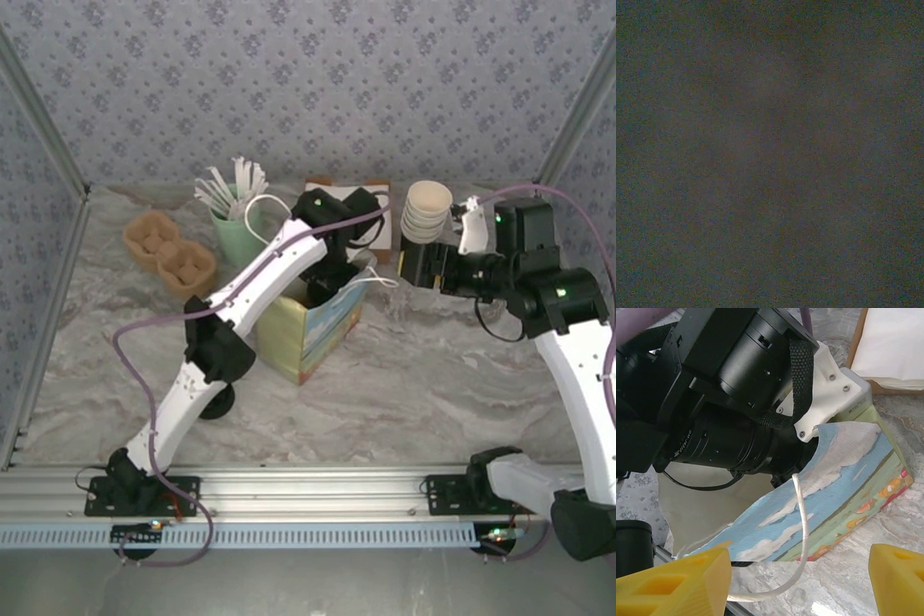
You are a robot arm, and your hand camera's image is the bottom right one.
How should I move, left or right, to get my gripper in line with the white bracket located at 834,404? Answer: right
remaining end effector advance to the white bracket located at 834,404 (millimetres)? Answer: About 150 mm along the axis.
